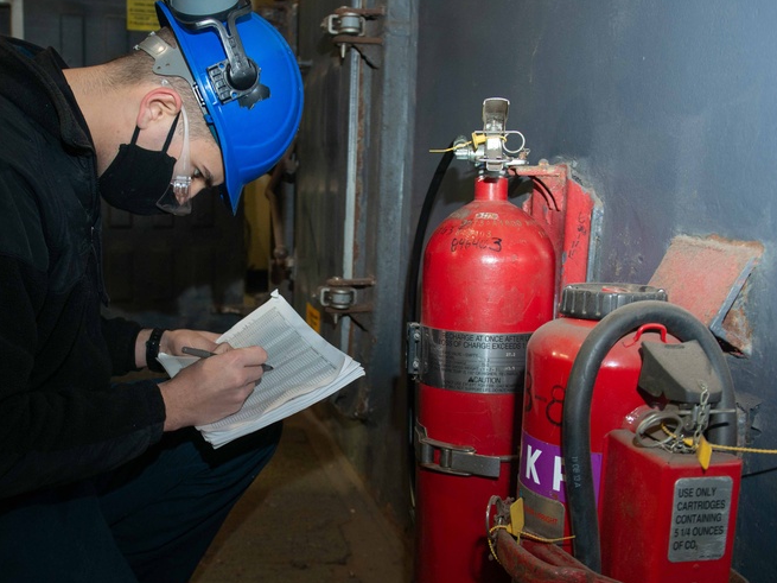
**What's the camera depth reading for the red fire extinguisher seen at (475, 379)? Answer in meters. Leave out the unit.**
1.42

